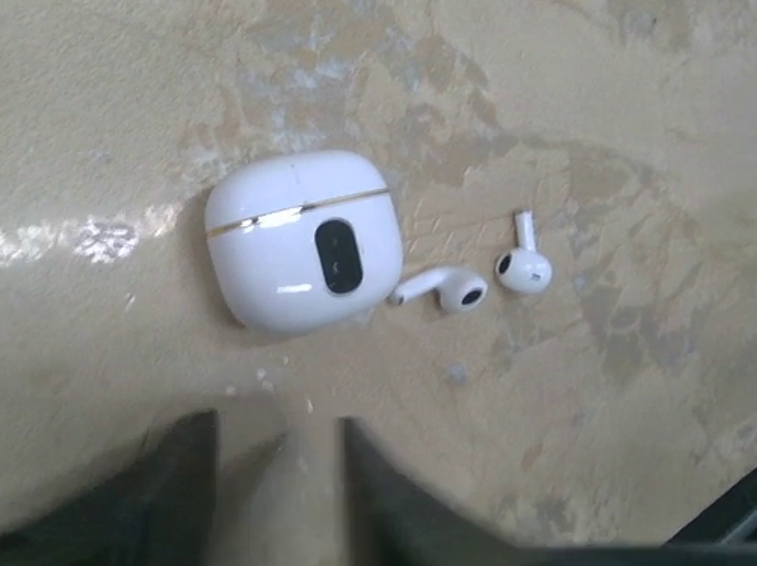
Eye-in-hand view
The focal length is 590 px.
The fingertips would draw even with the white charging case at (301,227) after a forward move of 3 cm.
